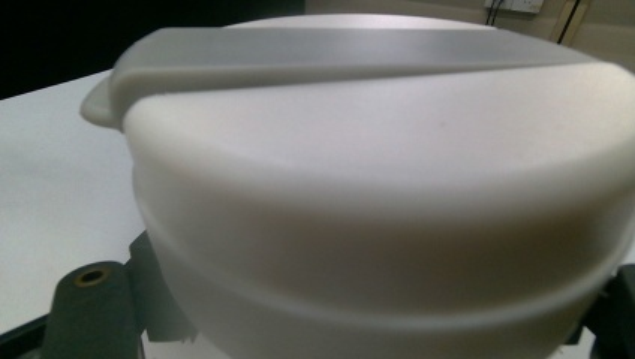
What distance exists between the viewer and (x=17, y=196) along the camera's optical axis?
0.23 meters

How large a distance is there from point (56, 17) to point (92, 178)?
0.63 m

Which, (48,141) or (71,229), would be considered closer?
(71,229)

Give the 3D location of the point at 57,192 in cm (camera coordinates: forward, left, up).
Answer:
(23.5, 18.9, -1.0)

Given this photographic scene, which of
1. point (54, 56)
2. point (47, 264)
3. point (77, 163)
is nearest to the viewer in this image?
point (47, 264)

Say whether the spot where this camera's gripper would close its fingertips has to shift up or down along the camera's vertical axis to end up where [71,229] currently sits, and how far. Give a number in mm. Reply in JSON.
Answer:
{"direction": "down", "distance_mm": 26}

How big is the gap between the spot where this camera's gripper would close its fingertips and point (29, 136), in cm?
33.2

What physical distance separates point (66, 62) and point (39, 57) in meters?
0.04

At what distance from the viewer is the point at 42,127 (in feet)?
1.02

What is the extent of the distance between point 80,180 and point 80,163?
26 millimetres

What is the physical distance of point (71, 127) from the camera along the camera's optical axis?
12.24 inches

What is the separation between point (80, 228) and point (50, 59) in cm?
66.6

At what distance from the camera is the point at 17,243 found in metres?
0.20

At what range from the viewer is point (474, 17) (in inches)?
45.18

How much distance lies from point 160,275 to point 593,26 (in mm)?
1411

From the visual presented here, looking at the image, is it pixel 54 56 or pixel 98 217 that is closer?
pixel 98 217

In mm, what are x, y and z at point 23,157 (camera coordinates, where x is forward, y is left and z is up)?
(269, 244, 18)

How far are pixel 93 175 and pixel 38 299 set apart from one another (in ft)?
0.36

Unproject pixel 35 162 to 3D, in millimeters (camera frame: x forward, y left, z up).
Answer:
(264, 230, 14)

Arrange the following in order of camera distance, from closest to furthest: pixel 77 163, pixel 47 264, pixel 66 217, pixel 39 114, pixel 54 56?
pixel 47 264 < pixel 66 217 < pixel 77 163 < pixel 39 114 < pixel 54 56

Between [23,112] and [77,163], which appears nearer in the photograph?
[77,163]

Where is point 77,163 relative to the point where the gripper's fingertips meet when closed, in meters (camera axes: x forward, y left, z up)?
(0.151, 0.204, 0.019)

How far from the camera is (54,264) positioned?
0.606 feet

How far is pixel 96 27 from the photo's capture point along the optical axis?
28.03 inches

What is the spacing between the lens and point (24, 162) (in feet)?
0.86

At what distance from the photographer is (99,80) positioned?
1.343ft
